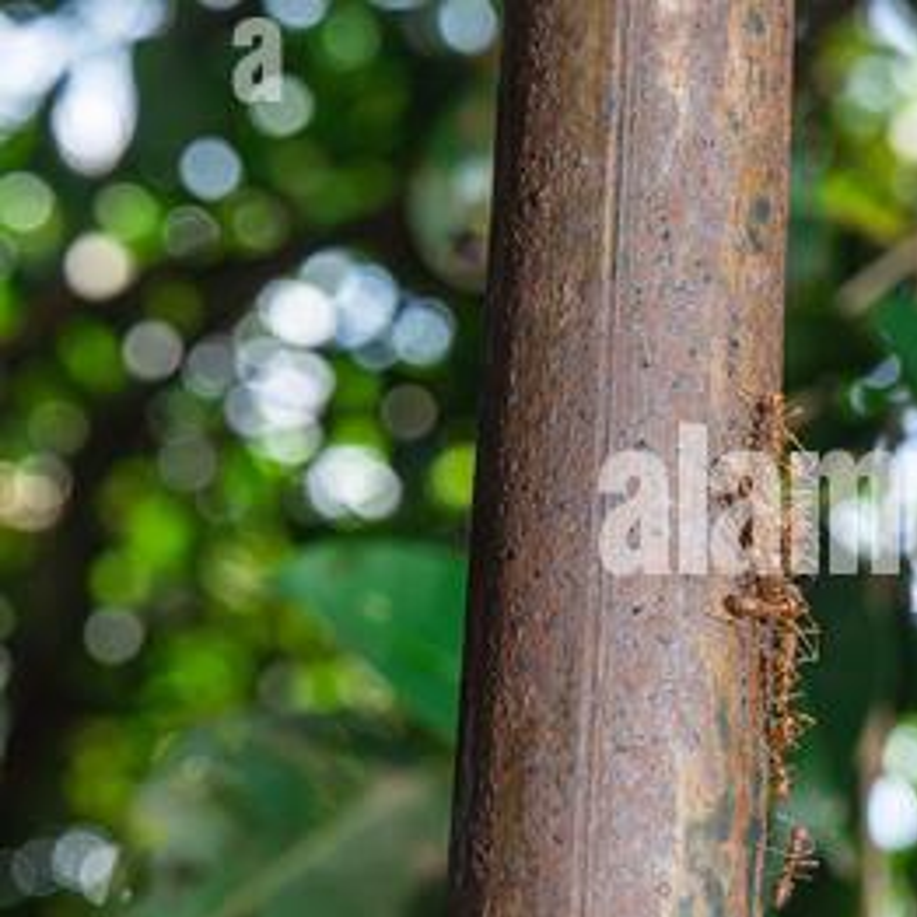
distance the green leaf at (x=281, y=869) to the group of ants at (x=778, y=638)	0.34 meters
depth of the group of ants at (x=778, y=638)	0.47 meters
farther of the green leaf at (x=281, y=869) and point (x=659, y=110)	The green leaf at (x=281, y=869)
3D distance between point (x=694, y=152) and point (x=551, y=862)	0.09 meters
